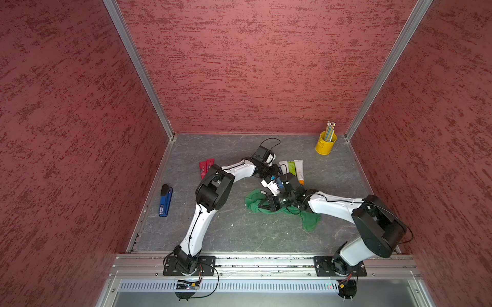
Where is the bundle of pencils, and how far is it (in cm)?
(331, 125), 105.4 cm
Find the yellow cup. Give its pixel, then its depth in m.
(323, 147), 1.081 m
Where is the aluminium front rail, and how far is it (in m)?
(391, 266), 0.771 m
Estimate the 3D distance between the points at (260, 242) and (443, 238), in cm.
66.5
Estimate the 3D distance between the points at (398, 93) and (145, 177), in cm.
131.2
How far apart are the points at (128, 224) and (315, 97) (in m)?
1.14
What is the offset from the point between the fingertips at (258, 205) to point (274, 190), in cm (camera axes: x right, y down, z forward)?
6.7, -7.9, -4.0
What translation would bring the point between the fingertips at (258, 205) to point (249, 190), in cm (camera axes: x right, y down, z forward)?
-4.1, -3.8, 13.7
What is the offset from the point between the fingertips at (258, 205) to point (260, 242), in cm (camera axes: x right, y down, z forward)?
0.8, 15.5, -2.5
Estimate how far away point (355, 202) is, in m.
0.52
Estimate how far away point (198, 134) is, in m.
1.23
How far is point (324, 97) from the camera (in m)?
1.04
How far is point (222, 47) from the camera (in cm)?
83.9
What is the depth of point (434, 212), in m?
0.68
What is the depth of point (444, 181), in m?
0.65
